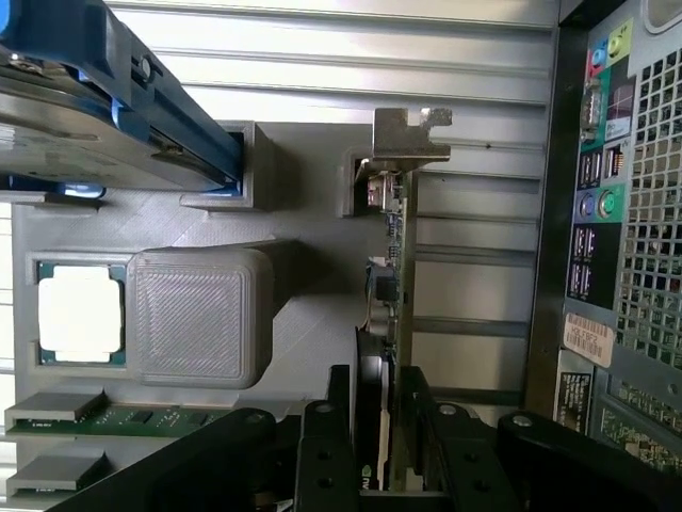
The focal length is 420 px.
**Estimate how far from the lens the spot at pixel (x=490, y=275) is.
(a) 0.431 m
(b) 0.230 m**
(b) 0.230 m

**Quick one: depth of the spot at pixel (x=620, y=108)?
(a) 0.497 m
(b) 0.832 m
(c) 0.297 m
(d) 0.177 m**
(d) 0.177 m

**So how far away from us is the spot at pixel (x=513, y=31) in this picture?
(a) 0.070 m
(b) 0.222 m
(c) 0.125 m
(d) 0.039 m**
(b) 0.222 m

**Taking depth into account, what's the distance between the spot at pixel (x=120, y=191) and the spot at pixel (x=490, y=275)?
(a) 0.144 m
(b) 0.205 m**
(b) 0.205 m

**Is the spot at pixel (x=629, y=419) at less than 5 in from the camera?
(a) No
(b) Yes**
(a) No

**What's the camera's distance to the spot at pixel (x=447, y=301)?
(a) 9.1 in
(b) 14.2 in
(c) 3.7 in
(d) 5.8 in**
(a) 9.1 in

